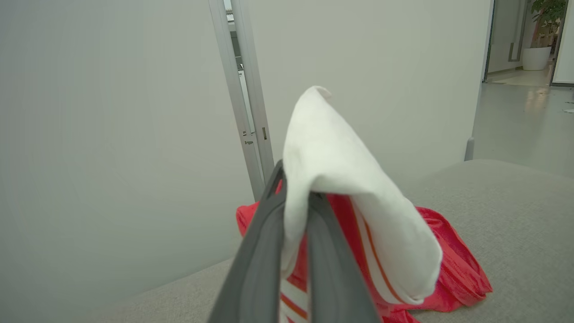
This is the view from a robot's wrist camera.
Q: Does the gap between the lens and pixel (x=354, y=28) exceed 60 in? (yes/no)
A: no
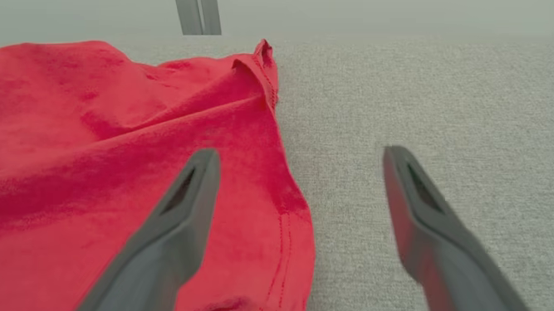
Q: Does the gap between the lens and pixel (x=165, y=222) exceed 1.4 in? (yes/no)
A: yes
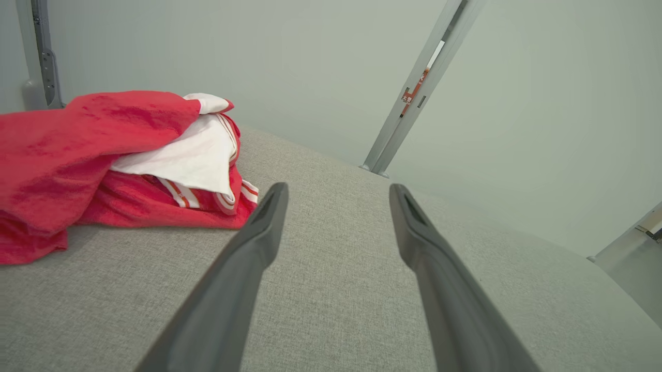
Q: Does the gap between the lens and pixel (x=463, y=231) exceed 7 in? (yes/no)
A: yes
